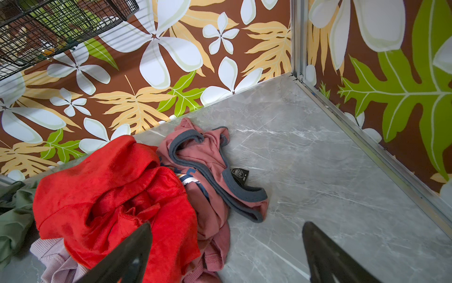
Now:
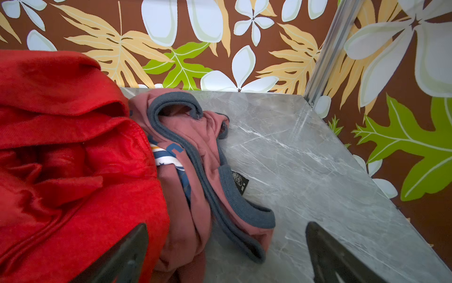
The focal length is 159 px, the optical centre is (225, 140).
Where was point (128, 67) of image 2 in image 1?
[147, 113]
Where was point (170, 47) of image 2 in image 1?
[169, 86]
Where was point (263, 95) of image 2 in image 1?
[253, 90]
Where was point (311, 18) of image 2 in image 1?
[269, 8]
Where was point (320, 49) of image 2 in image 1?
[289, 27]
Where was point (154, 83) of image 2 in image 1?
[168, 116]
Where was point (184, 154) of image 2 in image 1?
[197, 173]
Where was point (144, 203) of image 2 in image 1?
[181, 208]
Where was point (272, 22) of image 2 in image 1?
[238, 30]
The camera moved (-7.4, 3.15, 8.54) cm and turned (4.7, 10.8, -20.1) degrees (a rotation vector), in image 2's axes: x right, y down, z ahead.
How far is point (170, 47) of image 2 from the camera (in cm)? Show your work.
Same point in image 1: (169, 86)
Lens distortion: small, but non-square pixels can throw off triangulation
Depth ≈ 40.4 cm
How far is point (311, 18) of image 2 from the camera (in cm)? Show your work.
Same point in image 1: (269, 8)
Lens distortion: small, but non-square pixels can throw off triangulation
Depth ≈ 38.2 cm
